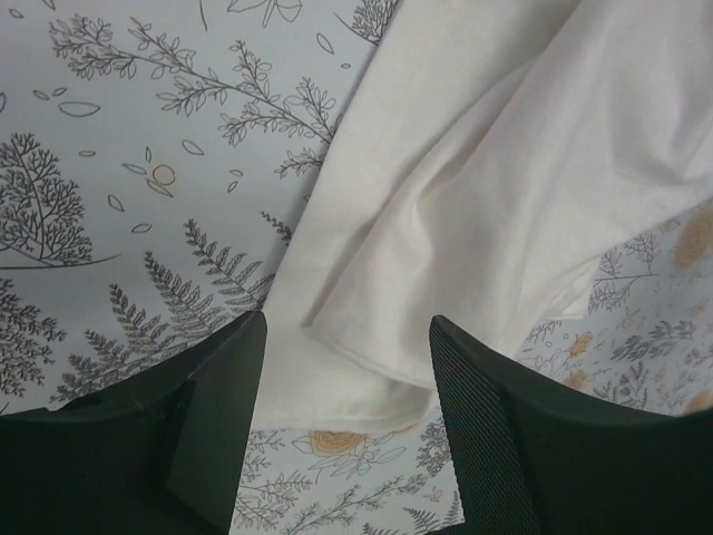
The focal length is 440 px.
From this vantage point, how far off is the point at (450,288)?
19.2 centimeters.

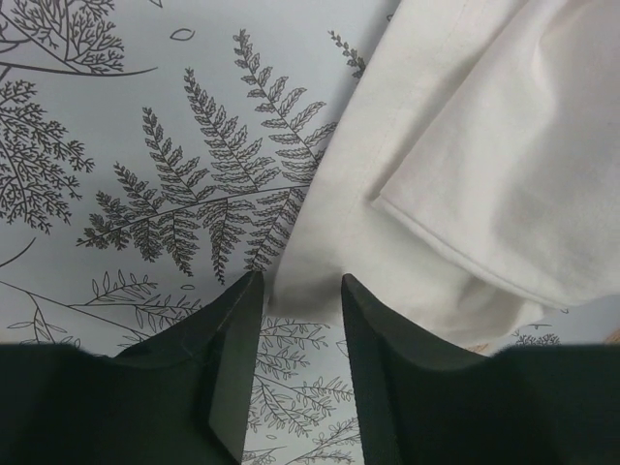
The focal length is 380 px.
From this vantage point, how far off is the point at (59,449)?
3.4 centimeters.

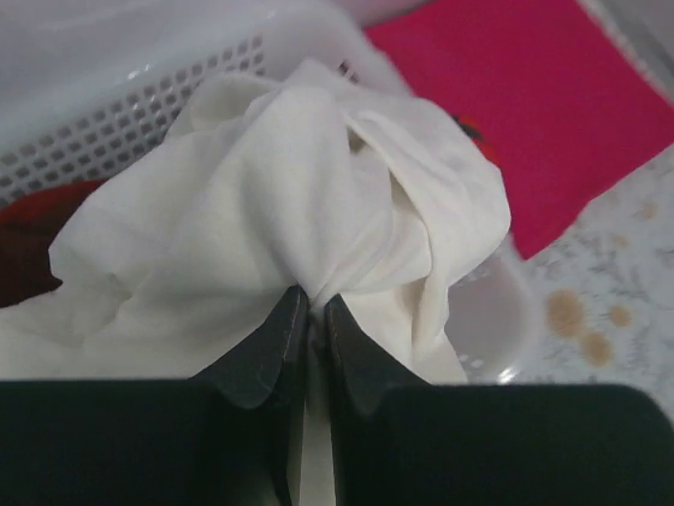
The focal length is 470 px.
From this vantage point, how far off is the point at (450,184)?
15.5 centimeters.

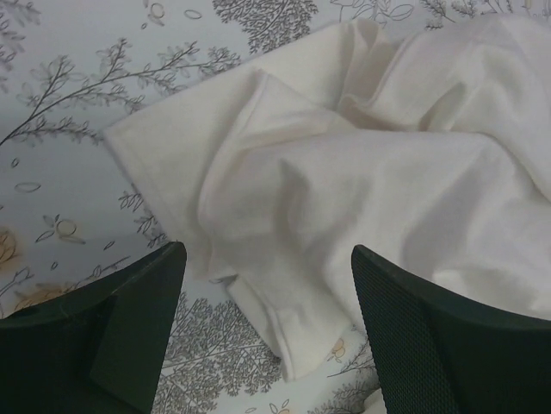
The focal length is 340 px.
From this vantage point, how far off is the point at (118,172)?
16.0 centimeters.

